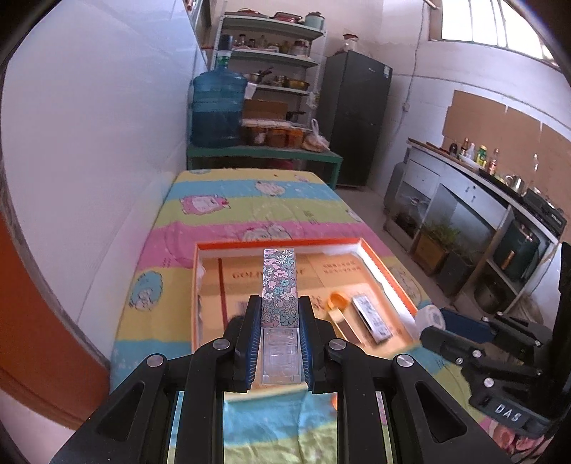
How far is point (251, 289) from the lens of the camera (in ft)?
0.99

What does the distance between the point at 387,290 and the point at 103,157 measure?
1.506 feet

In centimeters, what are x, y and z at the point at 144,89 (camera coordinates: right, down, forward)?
(-25.2, -28.6, 27.1)

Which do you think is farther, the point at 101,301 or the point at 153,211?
the point at 153,211

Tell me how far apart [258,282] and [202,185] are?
0.41 meters

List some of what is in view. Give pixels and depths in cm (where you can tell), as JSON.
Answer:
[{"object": "orange-rimmed tray", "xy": [278, 246]}, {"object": "long floral-patterned box", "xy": [279, 281], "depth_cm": 12.4}]

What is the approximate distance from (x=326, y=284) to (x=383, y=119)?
8.132ft

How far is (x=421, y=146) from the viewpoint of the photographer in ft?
3.69

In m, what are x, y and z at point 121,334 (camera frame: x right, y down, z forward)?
(-0.199, 0.113, 0.204)

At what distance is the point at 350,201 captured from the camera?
200.0cm

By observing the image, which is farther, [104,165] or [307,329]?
[104,165]

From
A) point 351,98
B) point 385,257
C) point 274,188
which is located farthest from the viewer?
point 351,98

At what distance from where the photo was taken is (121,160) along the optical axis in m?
0.24

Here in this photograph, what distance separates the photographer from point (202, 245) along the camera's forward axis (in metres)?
0.33

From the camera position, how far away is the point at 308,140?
3.602ft

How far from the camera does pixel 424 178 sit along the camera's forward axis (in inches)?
47.04

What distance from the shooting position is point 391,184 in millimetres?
1761

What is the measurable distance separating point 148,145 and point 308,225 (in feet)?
1.27
